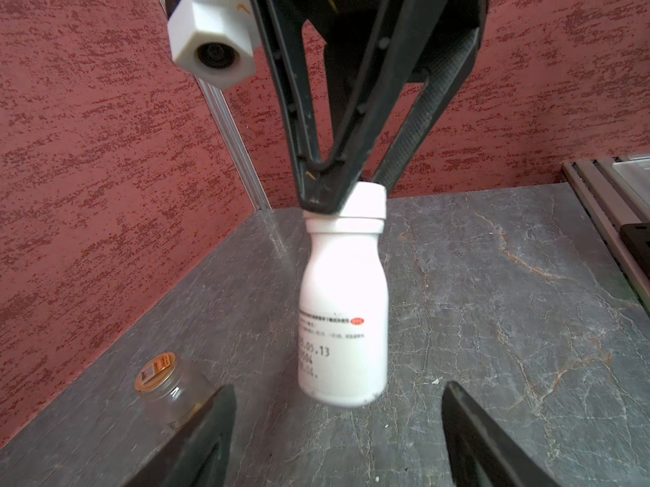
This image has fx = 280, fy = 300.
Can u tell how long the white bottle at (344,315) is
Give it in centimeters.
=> Approximately 6.4 cm.
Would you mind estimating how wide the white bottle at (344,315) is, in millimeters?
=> Approximately 32 mm.
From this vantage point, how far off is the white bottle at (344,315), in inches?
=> Approximately 3.6 in.
